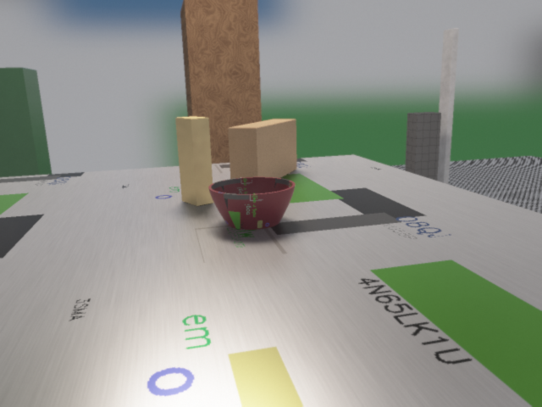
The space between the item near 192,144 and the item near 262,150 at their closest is 5.3 cm.
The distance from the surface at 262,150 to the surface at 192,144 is 10.3 cm.
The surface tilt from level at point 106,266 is 0 degrees.
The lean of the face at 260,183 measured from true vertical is 16 degrees.
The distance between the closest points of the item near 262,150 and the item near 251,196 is 8.8 cm.
